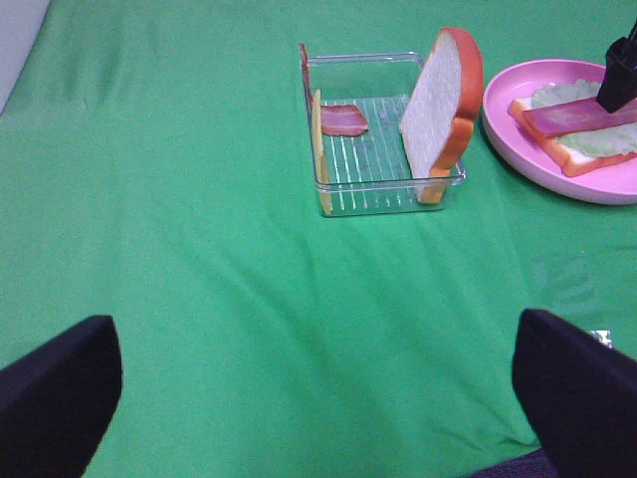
Q1. Given the gripper's current pointing direction, how far ahead of the fingertips is the bread slice at (x=445, y=102)? Report lengths in metres. Round it.
A1. 0.32 meters

Q2. how much do we shift the wrist sideways to center the fingers on the bread slice at (x=445, y=102)
Report lengths in metres. Round it.
A2. 0.11 meters to the right

Q3. camera view, up or down, to get the fingers pointed at the bread slice at (x=445, y=102)
A3. up

